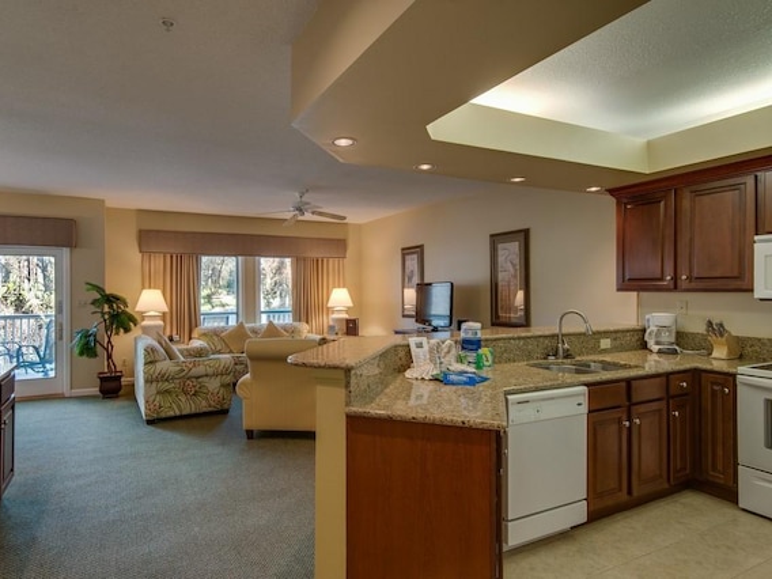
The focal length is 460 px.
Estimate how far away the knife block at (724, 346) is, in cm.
331.6
